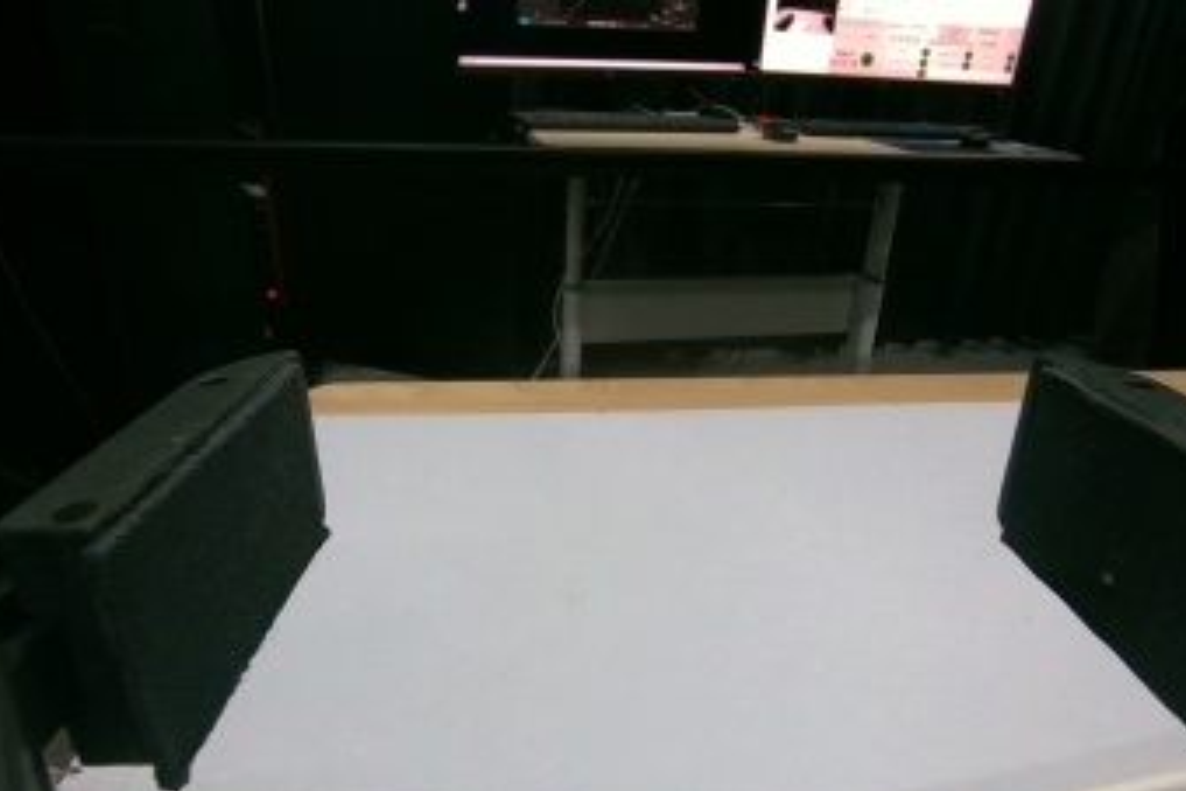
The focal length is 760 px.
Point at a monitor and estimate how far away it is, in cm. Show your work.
Pixel: (858, 40)
Opposite edges: (760, 43), (1023, 43)
Size in pixels = 1023 − 760 = 263 px
Physical size ≈ 57.8 cm
Distance from the camera = focal length × physical size / size in pixels = 760 × 57.8 / 263 = 167.0 cm
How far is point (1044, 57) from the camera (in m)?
2.224
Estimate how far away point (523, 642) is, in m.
0.295
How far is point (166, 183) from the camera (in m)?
1.256
